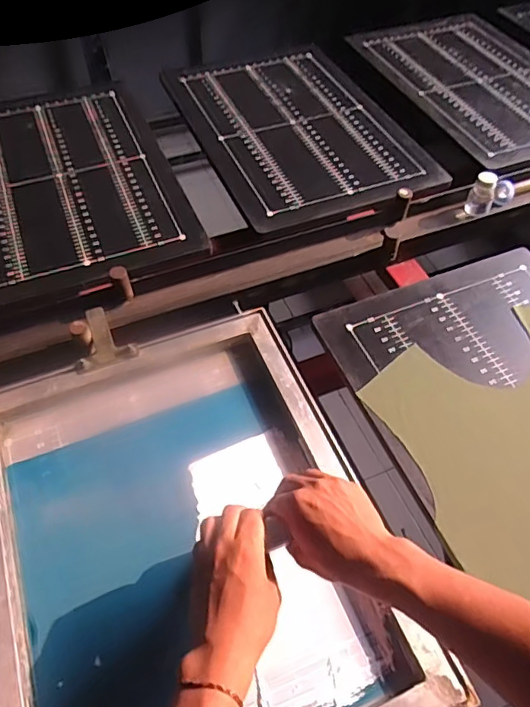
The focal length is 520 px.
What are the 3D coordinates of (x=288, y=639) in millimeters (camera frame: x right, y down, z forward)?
(23, 287, 526)

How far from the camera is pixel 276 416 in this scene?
0.66 m

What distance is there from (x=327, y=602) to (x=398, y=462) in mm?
186

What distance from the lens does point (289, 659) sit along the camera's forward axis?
20.31 inches

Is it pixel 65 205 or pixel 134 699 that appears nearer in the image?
pixel 134 699

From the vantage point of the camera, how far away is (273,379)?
67.8cm

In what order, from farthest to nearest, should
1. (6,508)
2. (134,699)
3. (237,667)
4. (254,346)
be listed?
(254,346), (6,508), (134,699), (237,667)

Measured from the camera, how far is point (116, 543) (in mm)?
581

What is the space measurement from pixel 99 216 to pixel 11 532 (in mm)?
526

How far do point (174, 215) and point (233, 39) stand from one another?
174.9 cm

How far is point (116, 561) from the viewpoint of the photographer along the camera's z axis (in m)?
0.57

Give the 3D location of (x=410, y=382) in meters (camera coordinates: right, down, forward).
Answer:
(0.196, 0.038, 0.702)

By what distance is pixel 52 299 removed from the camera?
0.79 metres

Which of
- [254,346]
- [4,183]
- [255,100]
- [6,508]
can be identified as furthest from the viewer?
[255,100]

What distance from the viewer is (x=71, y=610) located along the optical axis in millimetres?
534

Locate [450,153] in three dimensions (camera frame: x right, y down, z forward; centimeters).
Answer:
(37.8, -40.7, 106.6)

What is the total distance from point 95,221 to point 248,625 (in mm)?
694

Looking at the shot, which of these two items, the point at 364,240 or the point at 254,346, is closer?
the point at 254,346

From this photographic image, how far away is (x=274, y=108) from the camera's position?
108.0 cm

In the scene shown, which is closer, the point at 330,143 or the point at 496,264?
the point at 496,264

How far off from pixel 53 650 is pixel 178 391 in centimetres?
31.6

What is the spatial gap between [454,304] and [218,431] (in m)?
0.40

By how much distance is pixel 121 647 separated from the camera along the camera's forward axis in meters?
0.52
